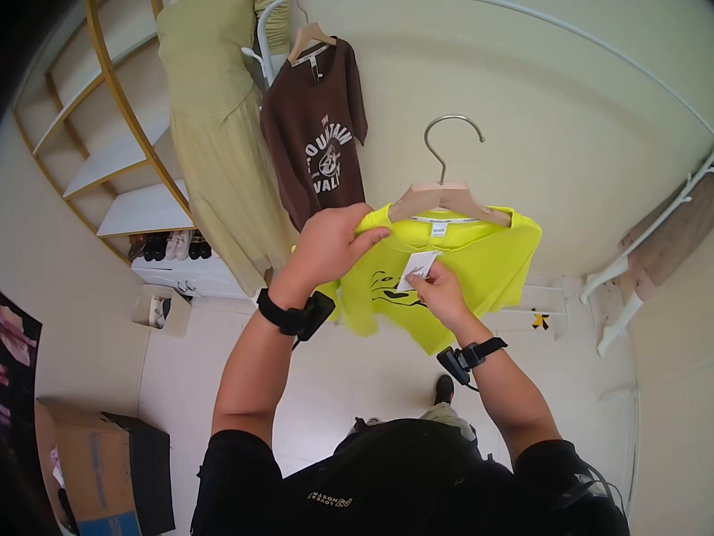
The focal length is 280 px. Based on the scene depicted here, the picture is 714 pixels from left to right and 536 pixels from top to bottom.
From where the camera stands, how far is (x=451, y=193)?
27.4 cm

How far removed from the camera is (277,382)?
1.088 ft

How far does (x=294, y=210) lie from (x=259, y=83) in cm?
40.5

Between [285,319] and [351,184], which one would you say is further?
[351,184]

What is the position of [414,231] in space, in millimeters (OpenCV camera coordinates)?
(76, -50, 363)

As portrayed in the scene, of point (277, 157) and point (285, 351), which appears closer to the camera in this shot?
point (285, 351)

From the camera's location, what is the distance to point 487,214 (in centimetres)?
30.9

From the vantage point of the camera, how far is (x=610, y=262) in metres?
1.155

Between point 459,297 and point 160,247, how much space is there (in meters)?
1.609

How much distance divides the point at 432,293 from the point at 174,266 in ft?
4.857

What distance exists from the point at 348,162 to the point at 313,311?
0.611 meters

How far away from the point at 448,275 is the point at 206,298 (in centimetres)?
167.1

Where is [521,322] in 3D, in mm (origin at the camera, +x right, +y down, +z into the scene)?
(970, 323, 1405)

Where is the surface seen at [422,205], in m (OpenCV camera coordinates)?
(0.071, -0.070, 0.295)

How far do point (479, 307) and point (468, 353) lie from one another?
0.185 m

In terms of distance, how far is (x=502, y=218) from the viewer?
31.7 cm

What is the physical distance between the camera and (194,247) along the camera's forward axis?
1329 mm

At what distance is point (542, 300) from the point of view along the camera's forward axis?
4.619ft

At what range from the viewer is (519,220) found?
320 mm

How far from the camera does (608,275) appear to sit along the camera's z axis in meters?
1.210

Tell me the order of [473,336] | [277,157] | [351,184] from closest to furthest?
1. [473,336]
2. [277,157]
3. [351,184]

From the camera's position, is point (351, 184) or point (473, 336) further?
point (351, 184)

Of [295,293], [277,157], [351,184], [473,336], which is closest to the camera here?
[295,293]
